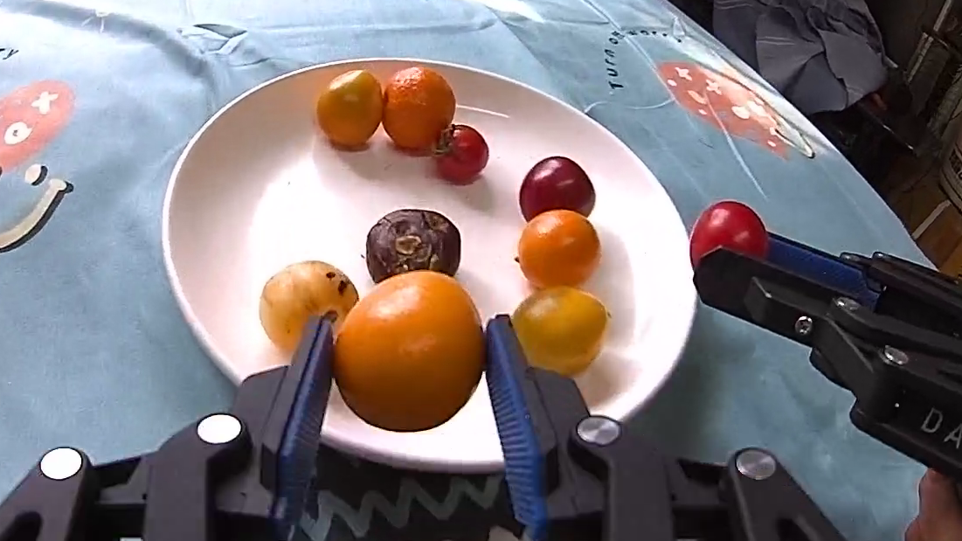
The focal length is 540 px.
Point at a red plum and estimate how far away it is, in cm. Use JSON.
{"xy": [557, 186], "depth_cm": 25.9}
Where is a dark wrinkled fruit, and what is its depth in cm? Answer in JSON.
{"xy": [411, 245], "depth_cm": 23.2}
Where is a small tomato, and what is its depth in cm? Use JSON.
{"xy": [462, 153], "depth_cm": 28.6}
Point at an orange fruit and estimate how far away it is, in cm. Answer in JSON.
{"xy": [408, 350], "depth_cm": 10.8}
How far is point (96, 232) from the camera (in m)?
0.230
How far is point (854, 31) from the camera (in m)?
0.881
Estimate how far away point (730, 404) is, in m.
0.211
